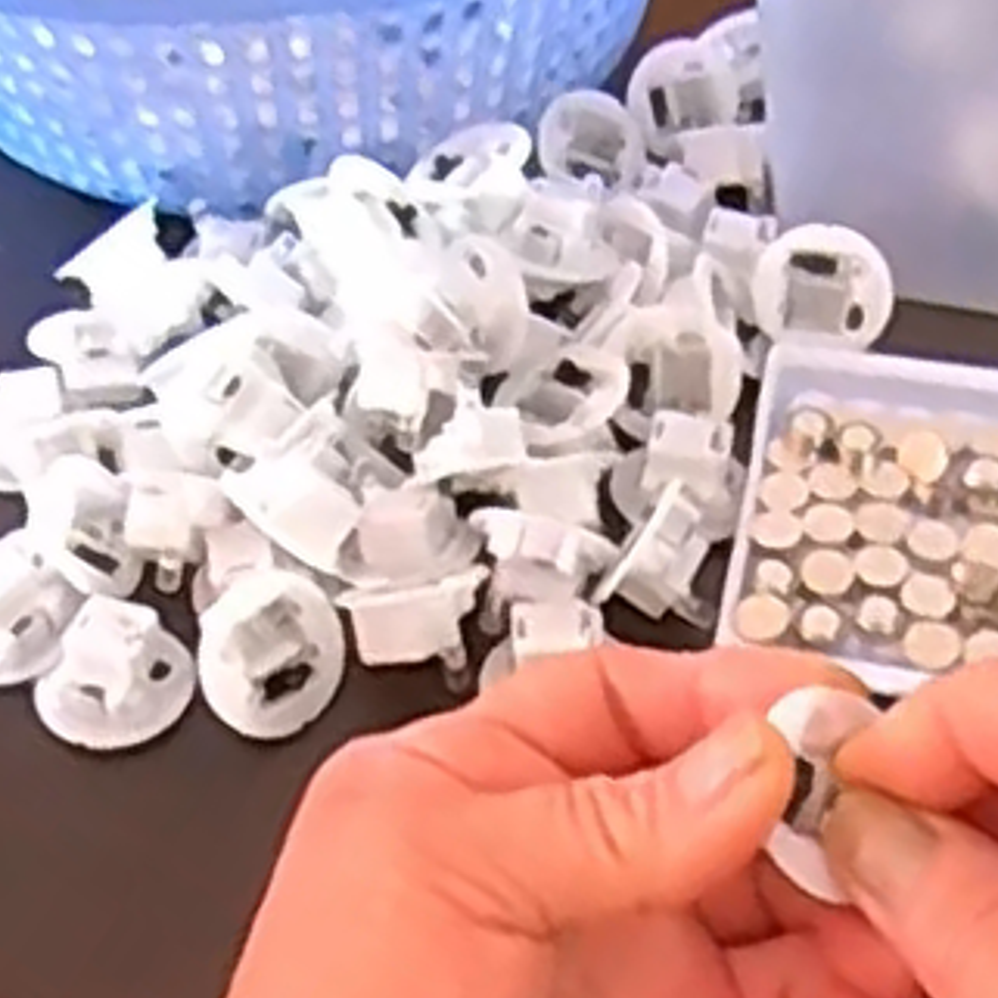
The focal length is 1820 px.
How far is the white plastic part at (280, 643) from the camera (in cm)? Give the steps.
Endpoints: (271, 565), (271, 742)
True size ≈ 3.7 cm
Apparent size = 742 - 565 = 177 px
Depth = focal length * true size / apparent size = 1820 * 3.7 / 177 = 38.0 cm
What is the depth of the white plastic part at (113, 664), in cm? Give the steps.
Endpoints: (155, 610), (75, 748)
True size ≈ 3.4 cm
Apparent size = sqrt((155 - 75)^2 + (748 - 610)^2) = 160 px
Depth = focal length * true size / apparent size = 1820 * 3.4 / 160 = 38.7 cm
